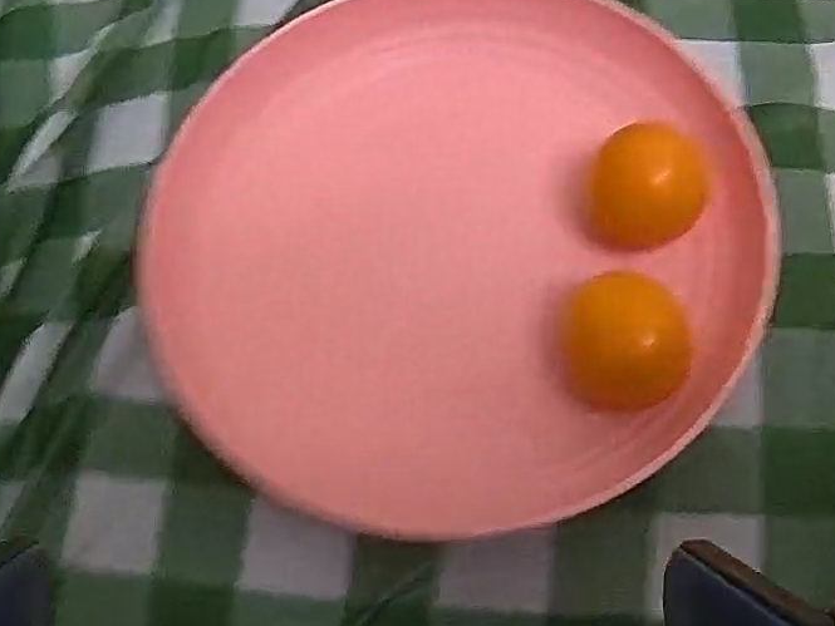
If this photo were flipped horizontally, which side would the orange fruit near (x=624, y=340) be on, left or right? left
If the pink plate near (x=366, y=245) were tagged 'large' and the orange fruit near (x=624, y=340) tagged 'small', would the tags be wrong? no
